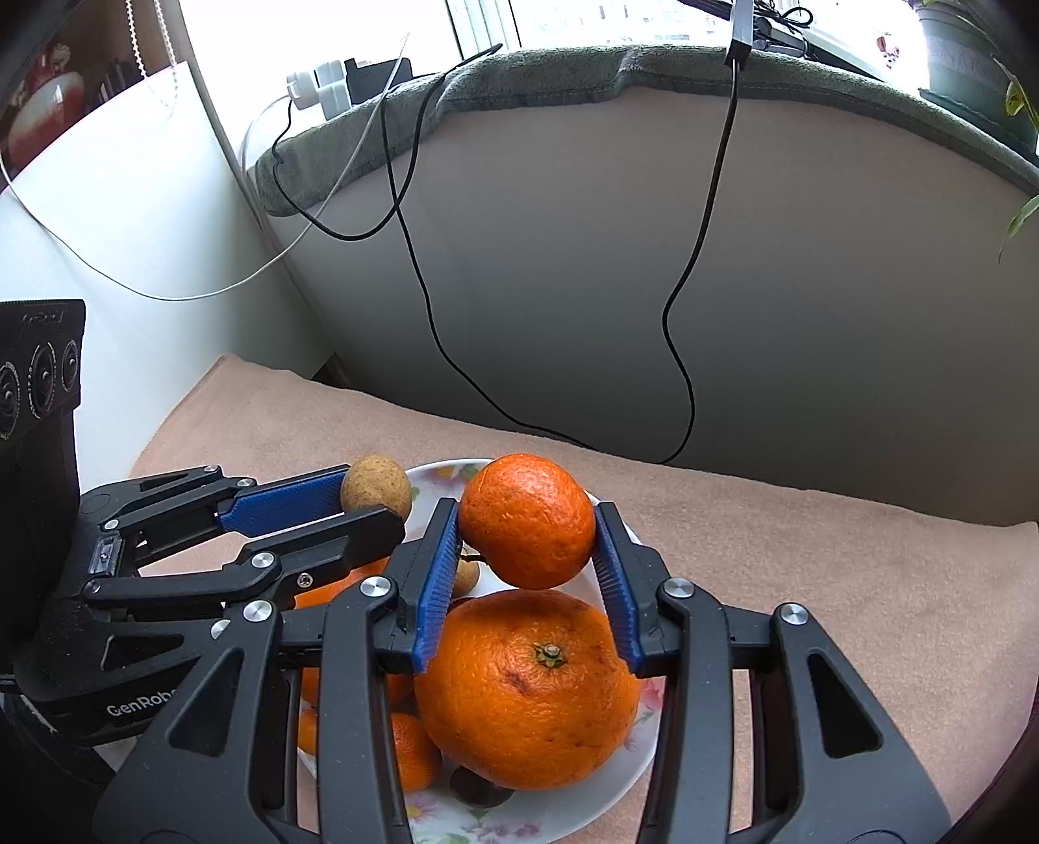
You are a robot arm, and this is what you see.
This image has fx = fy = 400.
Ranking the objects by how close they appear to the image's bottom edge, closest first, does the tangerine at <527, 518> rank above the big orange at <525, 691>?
No
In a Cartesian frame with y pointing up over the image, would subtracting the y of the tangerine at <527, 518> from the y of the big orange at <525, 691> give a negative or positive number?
Negative
